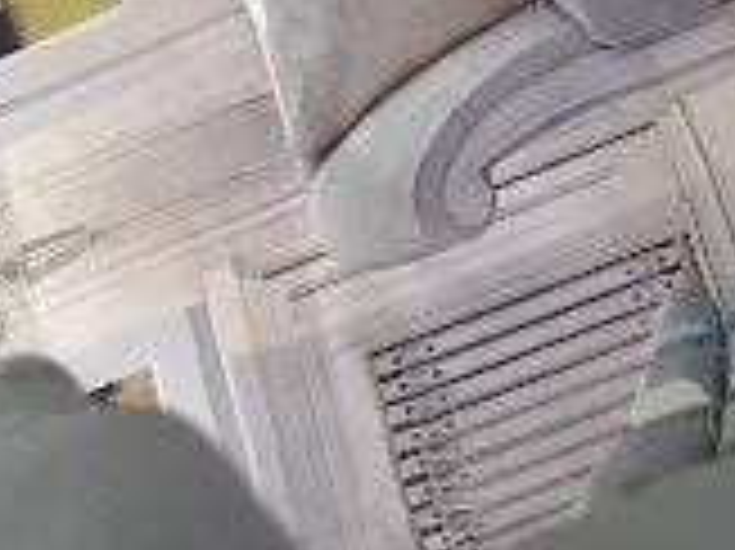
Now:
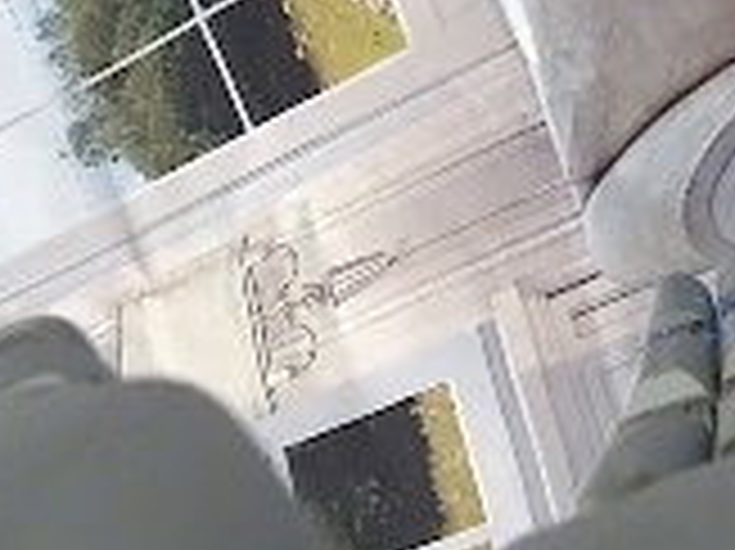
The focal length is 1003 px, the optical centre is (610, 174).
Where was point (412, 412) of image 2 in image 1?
[110, 401]
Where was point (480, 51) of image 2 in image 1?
[203, 14]
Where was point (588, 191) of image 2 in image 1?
[314, 167]
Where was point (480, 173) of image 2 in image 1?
[197, 144]
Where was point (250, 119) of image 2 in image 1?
out of view
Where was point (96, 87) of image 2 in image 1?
out of view
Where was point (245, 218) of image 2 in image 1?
out of view
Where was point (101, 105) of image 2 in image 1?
out of view
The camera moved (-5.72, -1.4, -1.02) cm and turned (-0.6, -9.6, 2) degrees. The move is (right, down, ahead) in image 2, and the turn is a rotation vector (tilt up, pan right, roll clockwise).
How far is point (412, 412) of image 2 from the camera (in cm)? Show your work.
Match in image 1: (110, 401)
Lens distortion: small, but non-square pixels can throw off triangulation
Depth ≈ 60.2 cm
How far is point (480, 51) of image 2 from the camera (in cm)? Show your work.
Match in image 1: (203, 14)
Lens distortion: small, but non-square pixels can throw off triangulation
Depth ≈ 61.4 cm
